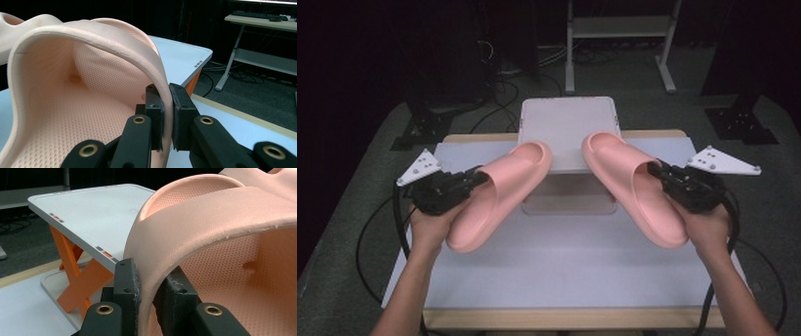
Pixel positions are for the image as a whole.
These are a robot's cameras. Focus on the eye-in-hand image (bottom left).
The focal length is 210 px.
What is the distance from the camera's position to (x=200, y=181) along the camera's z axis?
0.585 feet

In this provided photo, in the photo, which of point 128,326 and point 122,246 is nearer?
point 128,326

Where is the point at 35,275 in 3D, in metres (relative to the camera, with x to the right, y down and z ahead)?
(-0.247, 0.052, 0.438)

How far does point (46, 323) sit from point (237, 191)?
13.12 inches

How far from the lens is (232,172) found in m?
0.263

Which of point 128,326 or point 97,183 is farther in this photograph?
point 97,183

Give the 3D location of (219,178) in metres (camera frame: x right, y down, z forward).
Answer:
(0.056, -0.059, 0.179)

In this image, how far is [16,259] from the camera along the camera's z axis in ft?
4.982

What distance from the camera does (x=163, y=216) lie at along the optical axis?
0.347 feet

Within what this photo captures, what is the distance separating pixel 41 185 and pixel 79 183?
0.469 meters

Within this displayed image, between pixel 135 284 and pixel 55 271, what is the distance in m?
0.389

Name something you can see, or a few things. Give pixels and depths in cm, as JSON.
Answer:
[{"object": "white stand", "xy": [91, 213], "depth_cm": 30.0}]

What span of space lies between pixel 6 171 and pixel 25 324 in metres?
1.875

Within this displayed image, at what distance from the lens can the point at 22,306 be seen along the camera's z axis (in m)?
0.344

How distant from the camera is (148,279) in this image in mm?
86

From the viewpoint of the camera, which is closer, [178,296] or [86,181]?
[178,296]

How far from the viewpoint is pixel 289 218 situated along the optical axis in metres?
0.084

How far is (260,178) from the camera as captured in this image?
0.245 meters
